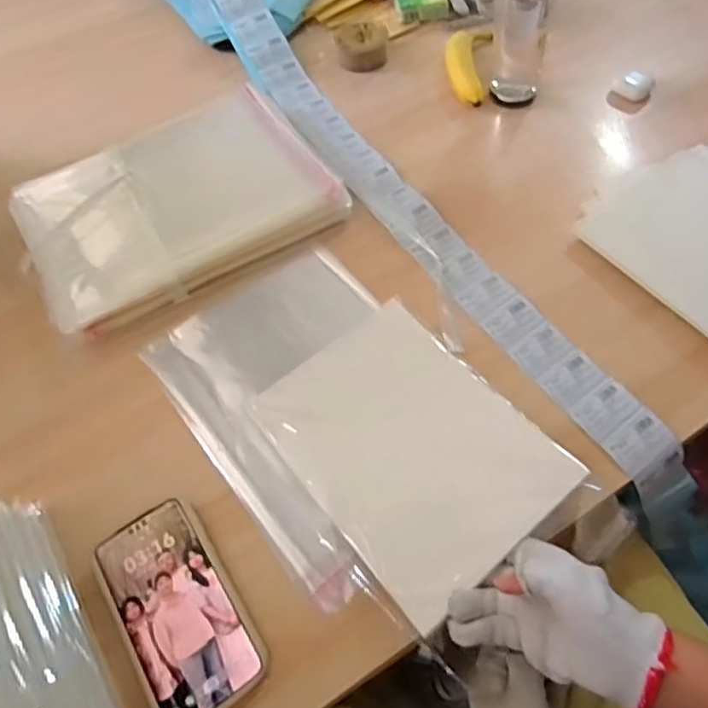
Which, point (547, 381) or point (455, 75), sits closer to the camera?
point (547, 381)

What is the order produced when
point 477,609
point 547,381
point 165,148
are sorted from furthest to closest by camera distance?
point 165,148
point 547,381
point 477,609

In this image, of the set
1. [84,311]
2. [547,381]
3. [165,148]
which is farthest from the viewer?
[165,148]

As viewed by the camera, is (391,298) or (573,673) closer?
(573,673)

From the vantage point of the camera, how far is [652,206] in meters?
0.658

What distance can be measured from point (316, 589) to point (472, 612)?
13.4 cm

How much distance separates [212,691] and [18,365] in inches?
16.25

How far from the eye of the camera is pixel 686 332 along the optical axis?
55.4cm

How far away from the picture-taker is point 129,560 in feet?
1.679

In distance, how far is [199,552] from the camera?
0.511 meters

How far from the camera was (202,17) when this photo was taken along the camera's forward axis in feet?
2.914

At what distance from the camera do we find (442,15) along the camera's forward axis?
848mm

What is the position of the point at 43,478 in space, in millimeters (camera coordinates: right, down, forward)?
(-327, 129, 672)

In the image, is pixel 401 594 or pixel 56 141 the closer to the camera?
pixel 401 594

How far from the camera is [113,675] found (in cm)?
48.1

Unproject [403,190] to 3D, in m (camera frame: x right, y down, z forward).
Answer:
(0.062, -0.197, 0.689)

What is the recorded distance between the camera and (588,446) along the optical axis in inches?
20.80

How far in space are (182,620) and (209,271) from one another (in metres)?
0.332

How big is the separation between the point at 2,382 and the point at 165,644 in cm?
36.3

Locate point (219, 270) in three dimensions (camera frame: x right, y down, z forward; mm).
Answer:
(-141, -91, 641)

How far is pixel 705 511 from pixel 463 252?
73.5 cm

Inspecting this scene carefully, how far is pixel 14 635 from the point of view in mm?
423

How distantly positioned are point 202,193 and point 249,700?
0.502 m
